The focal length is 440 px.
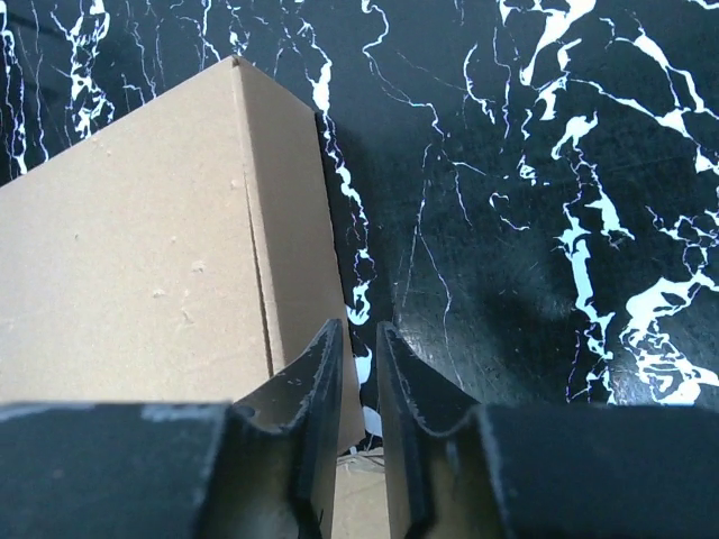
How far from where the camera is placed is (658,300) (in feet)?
0.559

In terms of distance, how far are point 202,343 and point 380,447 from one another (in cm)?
10.2

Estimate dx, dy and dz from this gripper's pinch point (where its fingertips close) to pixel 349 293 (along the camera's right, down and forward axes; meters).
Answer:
(-0.006, -0.009, 0.085)

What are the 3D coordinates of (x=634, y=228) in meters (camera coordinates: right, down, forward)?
(0.108, -0.018, 0.175)

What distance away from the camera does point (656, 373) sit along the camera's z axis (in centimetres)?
17.0

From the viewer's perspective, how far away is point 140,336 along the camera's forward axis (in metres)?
0.219

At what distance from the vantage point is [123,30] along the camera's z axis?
13.24 inches

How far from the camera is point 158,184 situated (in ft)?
0.713

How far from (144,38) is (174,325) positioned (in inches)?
9.55

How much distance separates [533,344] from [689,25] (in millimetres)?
139

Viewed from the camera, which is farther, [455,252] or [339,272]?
[339,272]

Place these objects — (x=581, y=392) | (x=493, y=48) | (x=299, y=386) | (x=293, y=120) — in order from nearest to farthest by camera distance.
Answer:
(x=299, y=386), (x=581, y=392), (x=493, y=48), (x=293, y=120)

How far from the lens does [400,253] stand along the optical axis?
222 mm

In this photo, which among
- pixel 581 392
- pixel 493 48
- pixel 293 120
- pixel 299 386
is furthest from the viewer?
pixel 293 120

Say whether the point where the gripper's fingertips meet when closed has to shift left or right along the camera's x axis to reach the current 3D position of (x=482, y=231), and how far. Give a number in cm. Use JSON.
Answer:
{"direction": "right", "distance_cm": 5.6}

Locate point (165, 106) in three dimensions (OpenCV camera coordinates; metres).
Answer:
(-0.099, -0.084, 0.217)

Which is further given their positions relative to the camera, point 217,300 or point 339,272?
point 339,272

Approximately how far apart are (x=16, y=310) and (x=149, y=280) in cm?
12.7

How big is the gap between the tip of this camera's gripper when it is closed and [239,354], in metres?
0.065

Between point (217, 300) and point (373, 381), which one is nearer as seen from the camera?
point (217, 300)

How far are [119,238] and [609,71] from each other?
246 mm

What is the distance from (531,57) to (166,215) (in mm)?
186

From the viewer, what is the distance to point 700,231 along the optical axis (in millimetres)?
165

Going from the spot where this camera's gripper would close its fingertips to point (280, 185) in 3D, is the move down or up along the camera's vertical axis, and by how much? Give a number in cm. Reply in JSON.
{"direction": "up", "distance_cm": 6.0}

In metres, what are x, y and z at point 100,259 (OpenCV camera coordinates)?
(-0.144, -0.008, 0.238)

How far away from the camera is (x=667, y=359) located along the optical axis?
0.168m

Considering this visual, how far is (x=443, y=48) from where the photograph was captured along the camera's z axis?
0.216 m
